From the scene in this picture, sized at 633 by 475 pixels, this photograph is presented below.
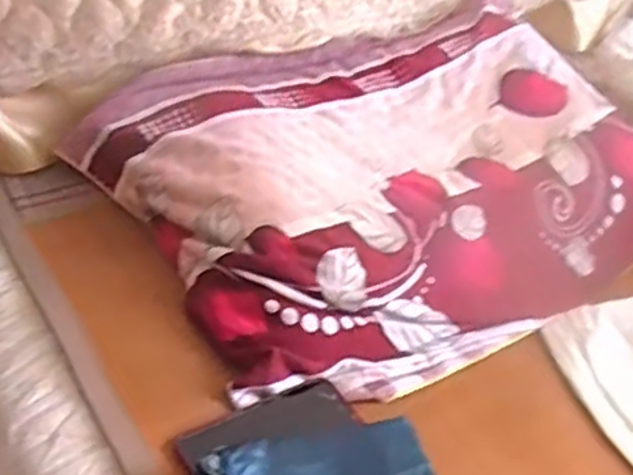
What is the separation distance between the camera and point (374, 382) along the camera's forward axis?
0.735m

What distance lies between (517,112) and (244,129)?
354 mm

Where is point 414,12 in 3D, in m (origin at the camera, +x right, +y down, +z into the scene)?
(0.127, -0.292, 1.061)

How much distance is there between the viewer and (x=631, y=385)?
765mm

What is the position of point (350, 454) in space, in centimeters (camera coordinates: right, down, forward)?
(2.7, 17.5, 62.1)

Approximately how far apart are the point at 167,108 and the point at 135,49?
0.077 meters

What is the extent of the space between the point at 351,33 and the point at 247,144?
0.826 feet

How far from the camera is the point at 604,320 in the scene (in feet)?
2.695

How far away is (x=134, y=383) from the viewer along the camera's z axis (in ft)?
2.236

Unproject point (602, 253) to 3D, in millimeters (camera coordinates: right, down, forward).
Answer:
(328, 20, 925)

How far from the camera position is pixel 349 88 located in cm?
95.3

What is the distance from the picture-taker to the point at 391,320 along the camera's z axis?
76.3 centimetres

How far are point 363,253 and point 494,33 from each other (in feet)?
1.469

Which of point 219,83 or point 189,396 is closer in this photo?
point 189,396

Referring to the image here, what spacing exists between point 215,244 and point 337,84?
0.288 meters

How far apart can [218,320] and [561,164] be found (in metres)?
0.451

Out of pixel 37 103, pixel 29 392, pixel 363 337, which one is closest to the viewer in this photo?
pixel 29 392

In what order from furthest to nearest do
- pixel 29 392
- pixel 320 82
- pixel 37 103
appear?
1. pixel 320 82
2. pixel 37 103
3. pixel 29 392

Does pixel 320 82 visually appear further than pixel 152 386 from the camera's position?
Yes

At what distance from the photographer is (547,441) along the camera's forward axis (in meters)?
0.710

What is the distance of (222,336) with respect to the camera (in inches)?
28.14

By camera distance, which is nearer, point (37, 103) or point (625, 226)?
point (37, 103)

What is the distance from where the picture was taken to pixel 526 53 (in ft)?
3.362
